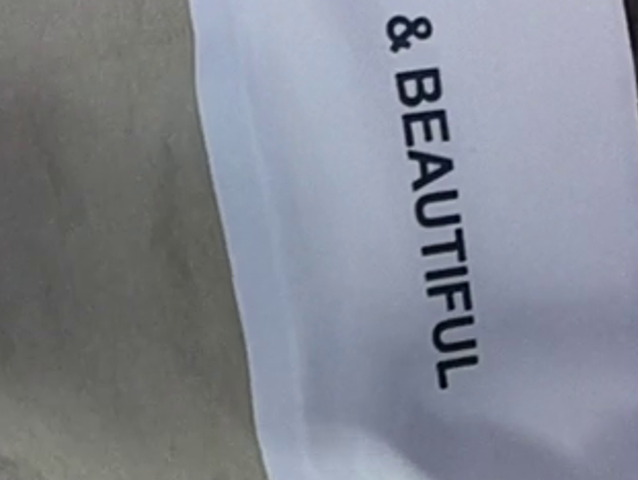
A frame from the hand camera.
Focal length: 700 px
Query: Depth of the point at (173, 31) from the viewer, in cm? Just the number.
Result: 12
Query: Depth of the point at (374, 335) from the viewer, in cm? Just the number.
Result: 12
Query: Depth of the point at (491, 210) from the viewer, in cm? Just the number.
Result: 11
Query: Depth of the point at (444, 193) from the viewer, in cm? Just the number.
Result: 11
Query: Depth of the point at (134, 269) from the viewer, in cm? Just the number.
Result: 13
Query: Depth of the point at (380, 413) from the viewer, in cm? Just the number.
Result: 12
